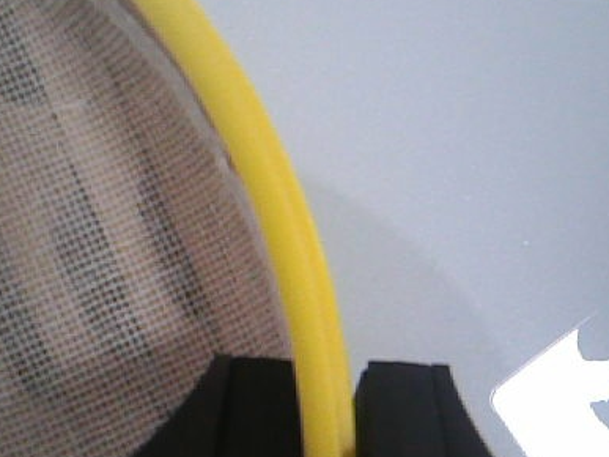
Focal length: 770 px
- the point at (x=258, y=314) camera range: 16.9 cm
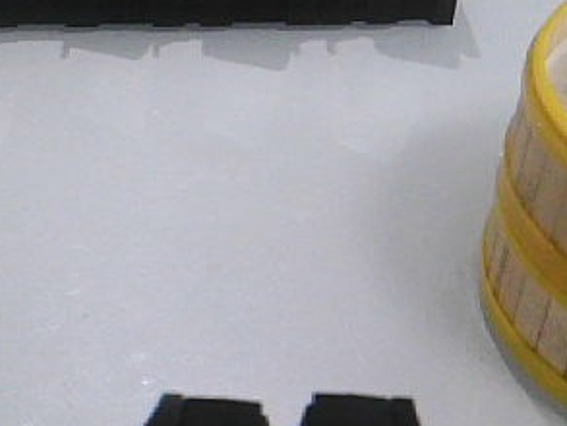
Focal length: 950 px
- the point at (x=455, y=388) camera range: 44.2 cm
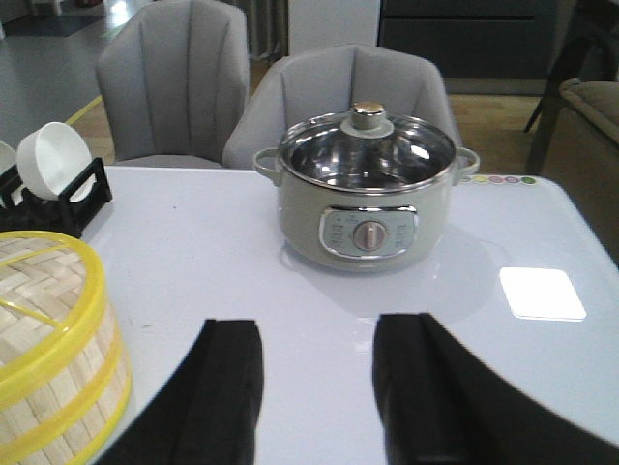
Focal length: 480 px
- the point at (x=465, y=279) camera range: 63.9 cm
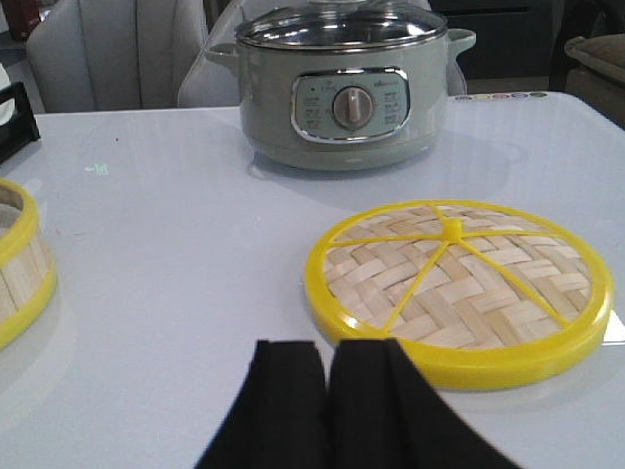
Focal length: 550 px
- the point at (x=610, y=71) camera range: 138.5 cm
